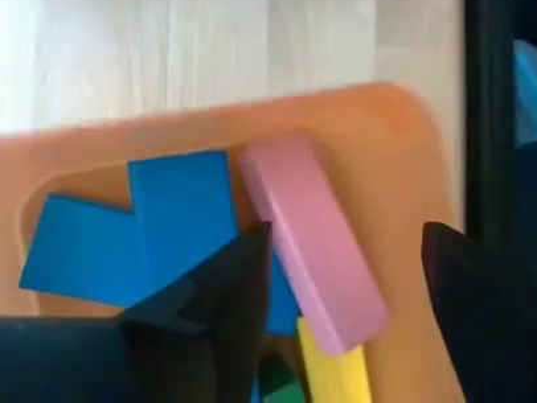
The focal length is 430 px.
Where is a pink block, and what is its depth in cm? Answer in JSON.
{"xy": [315, 245], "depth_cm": 13.2}
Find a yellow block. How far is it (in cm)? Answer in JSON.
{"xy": [333, 370], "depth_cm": 14.3}
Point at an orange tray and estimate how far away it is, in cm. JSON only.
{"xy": [400, 138], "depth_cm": 17.5}
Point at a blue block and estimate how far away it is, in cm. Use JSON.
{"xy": [155, 238], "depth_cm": 11.9}
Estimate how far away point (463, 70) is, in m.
0.187
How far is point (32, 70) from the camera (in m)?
0.129
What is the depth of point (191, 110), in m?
0.146
